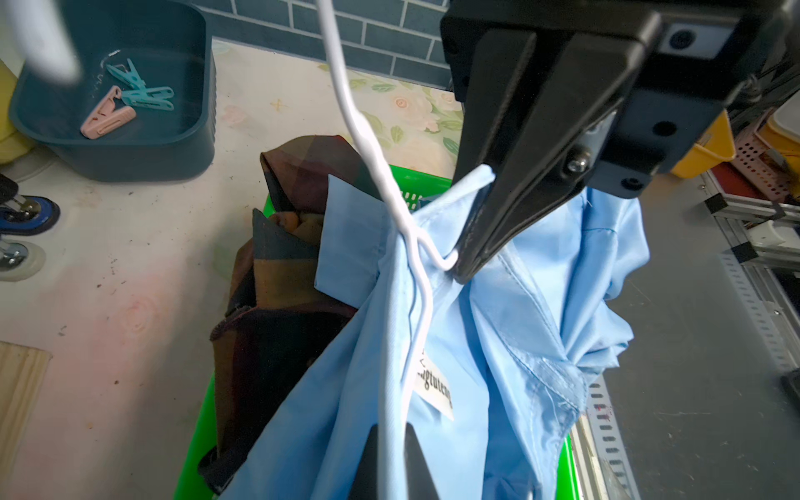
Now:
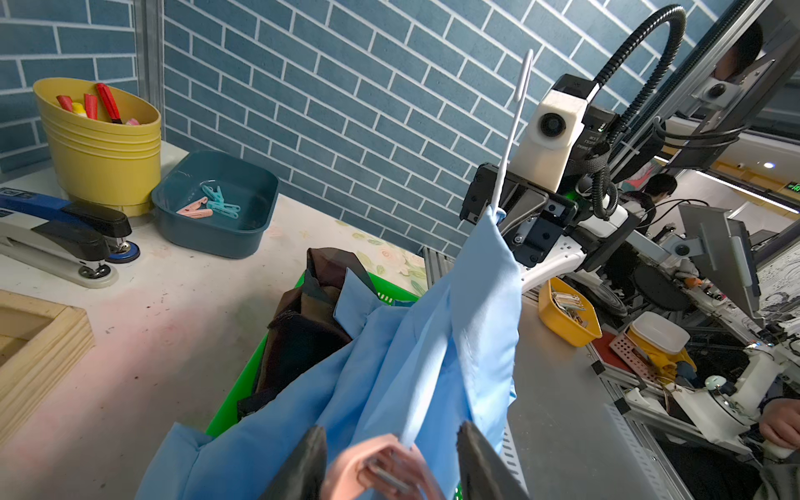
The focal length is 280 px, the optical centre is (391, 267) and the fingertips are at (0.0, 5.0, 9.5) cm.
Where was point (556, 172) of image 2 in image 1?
out of view
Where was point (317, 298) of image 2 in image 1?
[283, 257]
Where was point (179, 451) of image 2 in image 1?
out of view
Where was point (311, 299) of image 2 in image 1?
[274, 263]
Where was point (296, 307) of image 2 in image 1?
[249, 291]
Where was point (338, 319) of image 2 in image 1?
[322, 289]
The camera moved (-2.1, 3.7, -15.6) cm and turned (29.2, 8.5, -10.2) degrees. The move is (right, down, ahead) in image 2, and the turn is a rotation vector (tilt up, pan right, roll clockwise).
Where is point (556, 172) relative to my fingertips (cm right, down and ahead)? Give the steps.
Match in image 1: out of view, so can't triangulate
Depth by eye ≈ 25.5 cm
Right of the camera ≈ 15.0 cm
Down from the camera ≈ -8.1 cm
From the fingertips = (right, down, depth) - fingertips = (15.0, -8.1, 25.5) - (0.0, 5.0, 9.5) = (15.0, -13.1, 16.0) cm
Between the fingers? no
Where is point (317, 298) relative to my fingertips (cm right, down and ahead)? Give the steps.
Match in image 1: (283, 257)
Lens distortion: small
With the camera's turn undone = (283, 257) rotated by (-29.2, -8.5, 10.2) degrees = (206, 387)
Parallax in x = 206 - 317 = -111 px
Pixels from centre = 206 - 391 = -185 px
Depth = (focal length * move right - pixels from centre * move ahead) / parallax = (280 * (-2.1) - (-185) * (-15.6)) / (-111) = (-588 - 2886) / (-111) = -3474 / (-111) = 31.3 cm
Right of the camera ≈ -8.2 cm
Down from the camera ≈ 3.2 cm
From the fingertips = (right, down, depth) - fingertips = (-8.2, 3.2, 31.3) - (0.0, 5.0, 9.5) = (-8.2, -1.8, 21.8) cm
Between the fingers? no
